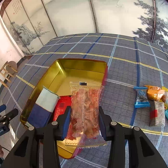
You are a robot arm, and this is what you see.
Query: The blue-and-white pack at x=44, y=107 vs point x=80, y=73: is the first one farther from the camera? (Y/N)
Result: N
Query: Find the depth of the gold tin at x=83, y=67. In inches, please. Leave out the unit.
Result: 9.9
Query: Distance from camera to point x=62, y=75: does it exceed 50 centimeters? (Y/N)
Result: N
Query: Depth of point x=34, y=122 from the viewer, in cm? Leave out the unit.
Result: 15.6
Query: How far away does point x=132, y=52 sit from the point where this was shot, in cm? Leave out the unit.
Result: 27.8
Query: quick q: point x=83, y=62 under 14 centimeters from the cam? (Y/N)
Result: N
